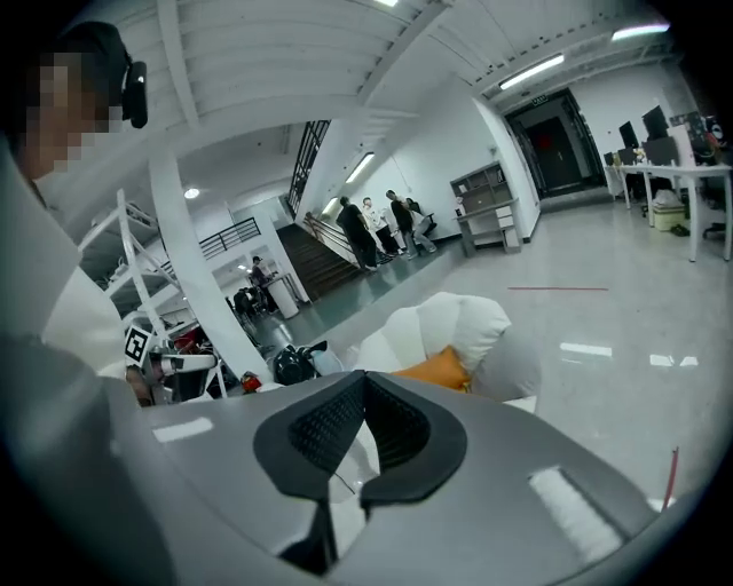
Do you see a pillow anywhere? yep
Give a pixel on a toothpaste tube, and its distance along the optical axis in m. not in this picture
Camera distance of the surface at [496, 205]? 2.01 m
